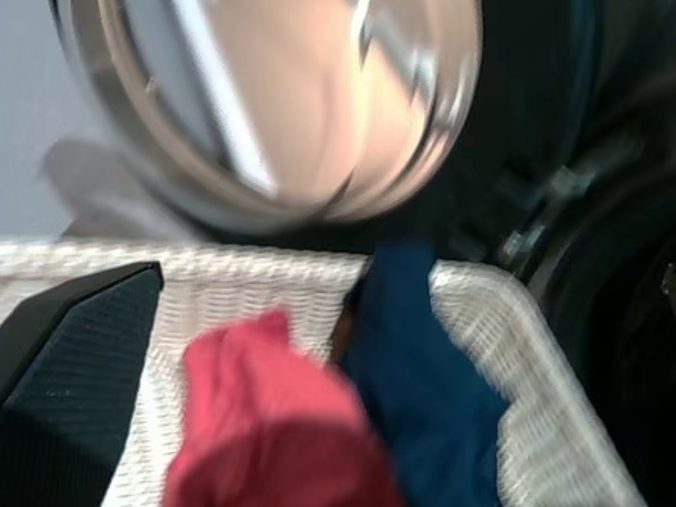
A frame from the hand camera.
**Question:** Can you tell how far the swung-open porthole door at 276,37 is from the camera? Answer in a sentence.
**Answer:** The range from the camera to the swung-open porthole door at 276,37 is 36.5 cm.

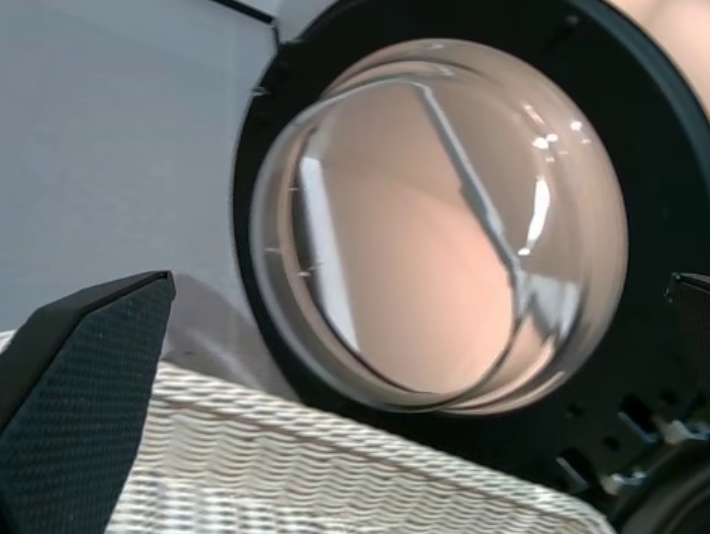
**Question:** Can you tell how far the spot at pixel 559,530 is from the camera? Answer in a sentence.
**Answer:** The range from the camera to the spot at pixel 559,530 is 39.2 cm.

